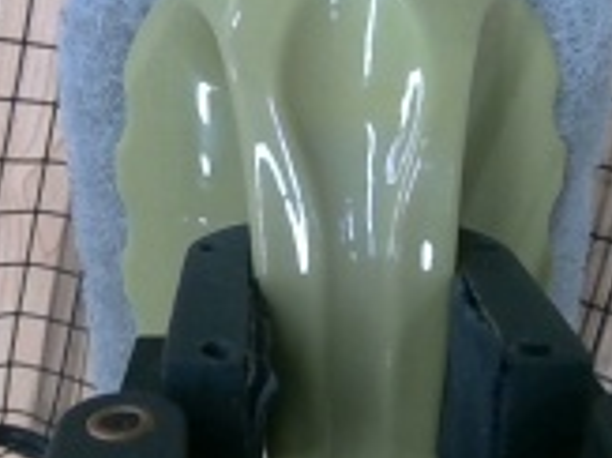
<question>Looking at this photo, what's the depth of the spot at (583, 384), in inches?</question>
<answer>Somewhere near 3in.</answer>
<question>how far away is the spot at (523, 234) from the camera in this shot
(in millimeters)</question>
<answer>Roughly 113mm from the viewpoint.</answer>
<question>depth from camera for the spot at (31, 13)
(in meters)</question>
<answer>The camera is 0.20m from the spot at (31, 13).</answer>
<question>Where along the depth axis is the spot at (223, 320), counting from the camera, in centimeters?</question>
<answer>Maybe 8cm.</answer>
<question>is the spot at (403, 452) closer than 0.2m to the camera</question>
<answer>Yep.</answer>
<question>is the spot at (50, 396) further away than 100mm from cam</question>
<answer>Yep.</answer>
